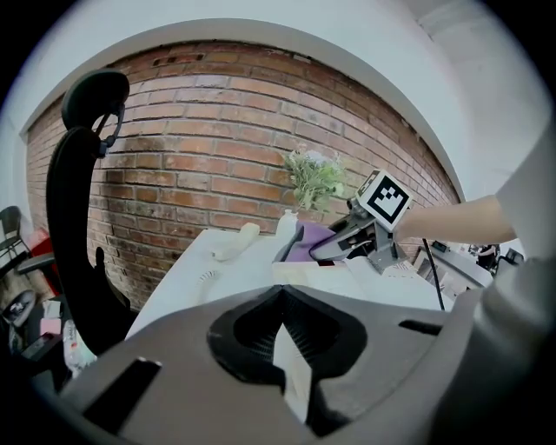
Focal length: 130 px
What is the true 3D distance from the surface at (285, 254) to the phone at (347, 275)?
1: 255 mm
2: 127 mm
2
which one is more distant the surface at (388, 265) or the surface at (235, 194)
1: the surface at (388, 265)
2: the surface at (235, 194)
2
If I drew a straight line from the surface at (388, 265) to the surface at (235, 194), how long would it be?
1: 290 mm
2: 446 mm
2
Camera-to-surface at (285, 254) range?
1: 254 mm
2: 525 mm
1
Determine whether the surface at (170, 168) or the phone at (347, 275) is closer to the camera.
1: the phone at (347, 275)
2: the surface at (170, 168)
1
